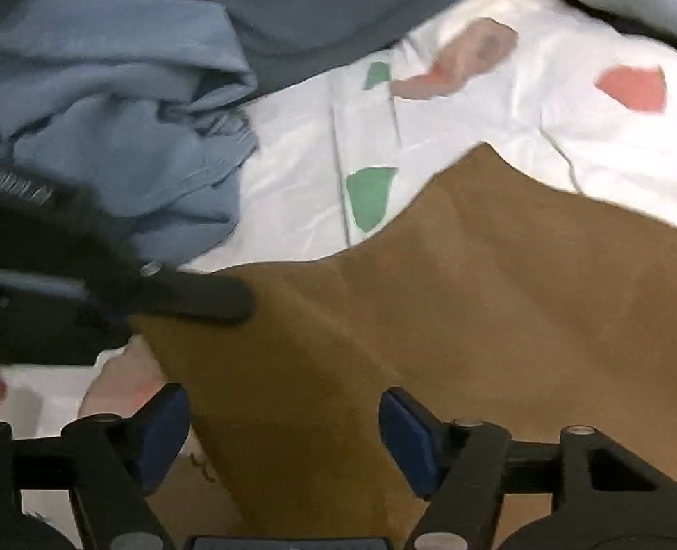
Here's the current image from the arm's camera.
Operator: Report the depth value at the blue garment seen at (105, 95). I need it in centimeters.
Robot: 40.2 cm.
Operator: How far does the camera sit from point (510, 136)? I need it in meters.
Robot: 0.427 m.
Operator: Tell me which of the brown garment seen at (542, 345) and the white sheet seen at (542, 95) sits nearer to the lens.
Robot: The brown garment.
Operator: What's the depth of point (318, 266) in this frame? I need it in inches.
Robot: 13.6 in.
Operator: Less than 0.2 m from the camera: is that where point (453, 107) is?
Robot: No.
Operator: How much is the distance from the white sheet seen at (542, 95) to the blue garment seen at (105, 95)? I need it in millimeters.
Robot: 400 mm.
